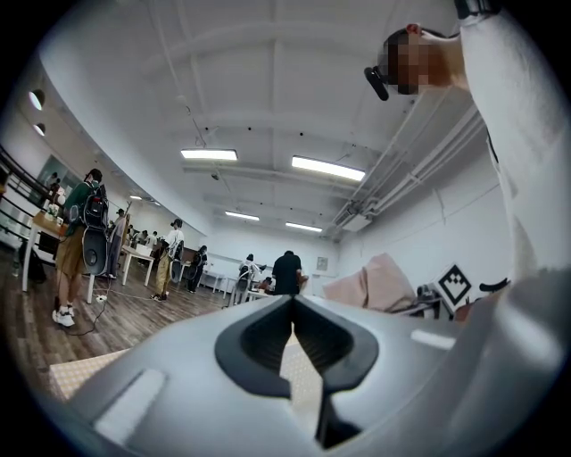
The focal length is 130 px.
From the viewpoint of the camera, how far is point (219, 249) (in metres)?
4.927

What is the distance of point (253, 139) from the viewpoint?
2.485 metres

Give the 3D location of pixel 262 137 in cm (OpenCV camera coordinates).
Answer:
(-51.1, -184.5, 240.8)

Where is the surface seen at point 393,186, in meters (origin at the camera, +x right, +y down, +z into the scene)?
(2.393, -0.928, 2.541)

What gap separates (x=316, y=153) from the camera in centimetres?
258.9

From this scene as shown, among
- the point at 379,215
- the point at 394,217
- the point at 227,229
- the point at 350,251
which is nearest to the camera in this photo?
the point at 394,217

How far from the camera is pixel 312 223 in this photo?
5.056 metres

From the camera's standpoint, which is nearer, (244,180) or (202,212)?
(244,180)

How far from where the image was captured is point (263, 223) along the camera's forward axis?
17.025 ft

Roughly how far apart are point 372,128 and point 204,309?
16.135ft

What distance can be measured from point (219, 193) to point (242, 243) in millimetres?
2047

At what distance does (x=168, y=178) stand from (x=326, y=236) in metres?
5.700

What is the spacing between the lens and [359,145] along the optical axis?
2.113 m

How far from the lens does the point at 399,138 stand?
1.757 m

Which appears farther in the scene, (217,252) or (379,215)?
(217,252)

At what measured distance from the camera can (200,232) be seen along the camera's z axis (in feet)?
15.250

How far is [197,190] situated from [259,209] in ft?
7.533
